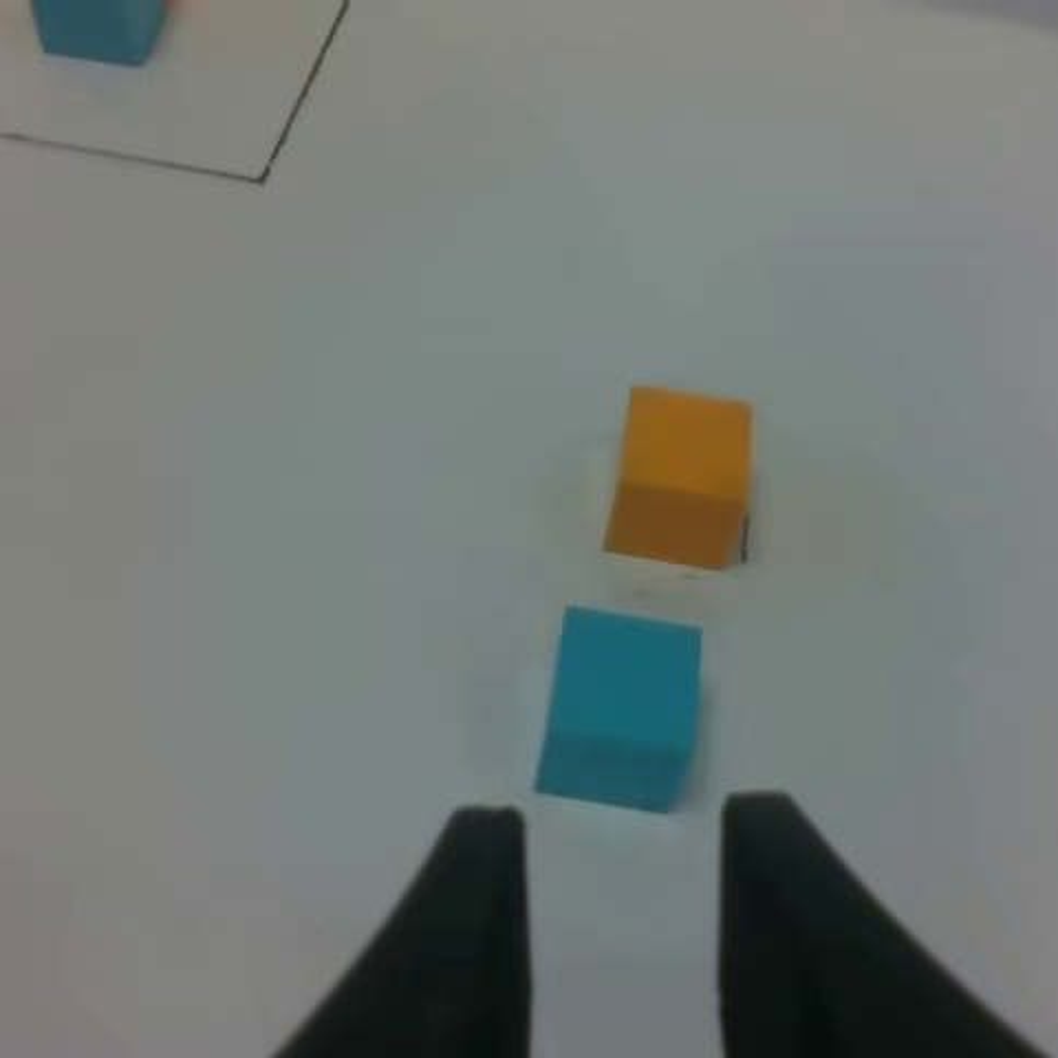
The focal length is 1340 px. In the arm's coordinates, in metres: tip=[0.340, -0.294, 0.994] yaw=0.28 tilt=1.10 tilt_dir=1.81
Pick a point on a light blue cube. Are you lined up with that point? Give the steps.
Light blue cube: pixel (622, 706)
Going straight down, the gripper lands: below the picture
Error right in the picture ≈ 0.037 m
Error up in the picture ≈ 0.141 m
Picture right, in the arm's axes = (cos(yaw), sin(yaw)) = (cos(0.28), sin(0.28)) = (0.961, 0.276)
Picture up, in the arm's axes = (-sin(yaw), cos(yaw)) = (-0.276, 0.961)
Move = error right × picture right + error up × picture up = 0.037 × (0.961, 0.276) + 0.141 × (-0.276, 0.961) = (-0.003, 0.146) m
New position = tip + move = (0.340, -0.294) + (-0.003, 0.146) = (0.337, -0.148) m
Distance to move = √((-0.003)² + 0.146²) = 0.146 m
Lined up (within 0.02 m)? 0.146 ≥ 0.02, so no
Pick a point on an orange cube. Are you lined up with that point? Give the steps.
Orange cube: pixel (684, 472)
Going straight down, the gripper lands: below the picture
Error right in the picture ≈ 0.059 m
Error up in the picture ≈ 0.222 m
Picture right, in the arm's axes = (cos(yaw), sin(yaw)) = (cos(0.28), sin(0.28)) = (0.961, 0.276)
Picture up, in the arm's axes = (-sin(yaw), cos(yaw)) = (-0.276, 0.961)
Move = error right × picture right + error up × picture up = 0.059 × (0.961, 0.276) + 0.222 × (-0.276, 0.961) = (-0.005, 0.230) m
New position = tip + move = (0.340, -0.294) + (-0.005, 0.230) = (0.335, -0.064) m
Distance to move = √((-0.005)² + 0.230²) = 0.230 m
Lined up (within 0.02 m)? 0.230 ≥ 0.02, so no
